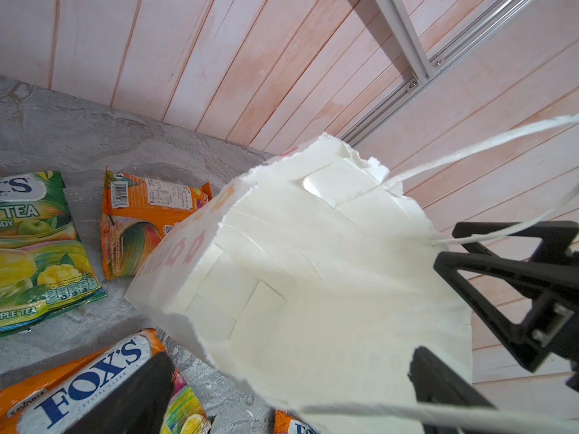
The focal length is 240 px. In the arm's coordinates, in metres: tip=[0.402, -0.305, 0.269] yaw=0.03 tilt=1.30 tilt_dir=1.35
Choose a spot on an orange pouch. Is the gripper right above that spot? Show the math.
Orange pouch: at (144, 204)
Spot straight below the gripper: (121, 418)
Gap right in the picture ≈ -0.067 m (measured parallel to the ground, though from here the point appears right of the landing spot)
Gap up in the picture ≈ 0.199 m
Picture right, in the arm's axes = (cos(yaw), sin(yaw)) = (cos(0.03), sin(0.03)) = (1.000, 0.030)
Picture up, in the arm's axes = (-sin(yaw), cos(yaw)) = (-0.030, 1.000)
Move = gap right × picture right + gap up × picture up = -0.067 × (1.000, 0.030) + 0.199 × (-0.030, 1.000) = (-0.073, 0.197) m
Goal = tip + move = (0.402, -0.305) + (-0.073, 0.197) = (0.329, -0.108) m
Distance to move = √((-0.073)² + 0.197²) = 0.210 m
Lined up (within 0.02 m)? 0.210 ≥ 0.02, so no
